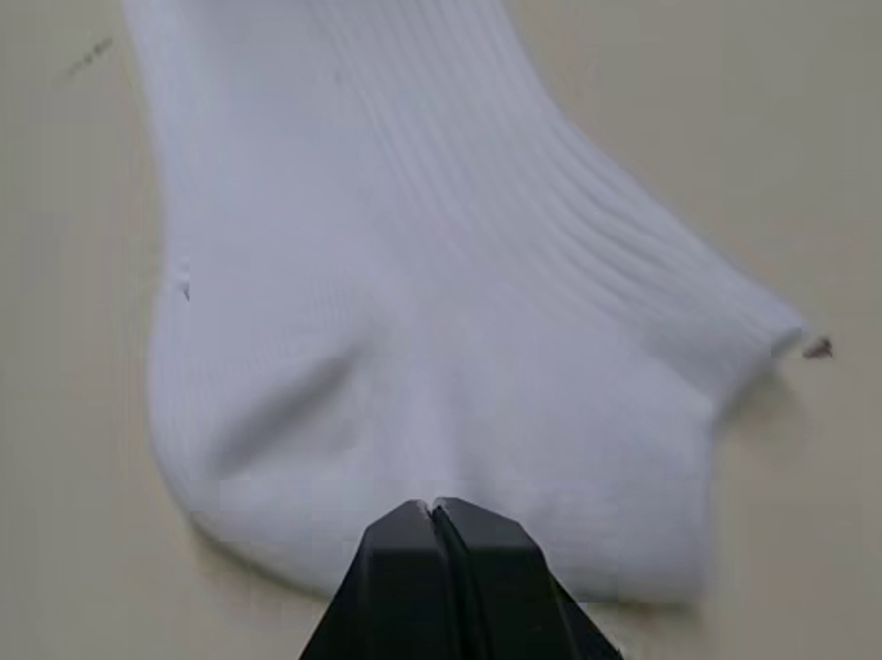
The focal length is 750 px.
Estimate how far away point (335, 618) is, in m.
0.07
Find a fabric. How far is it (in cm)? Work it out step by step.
Pixel: (425, 297)
Endpoints: (159, 296), (773, 296)
Apparent span = 773 - 159 = 614 px
Real span ≈ 10.2 cm
Depth = focal length · real span / apparent span = 750 · 10.2 / 614 = 12.5 cm
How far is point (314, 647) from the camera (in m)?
0.07
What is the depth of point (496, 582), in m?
0.07
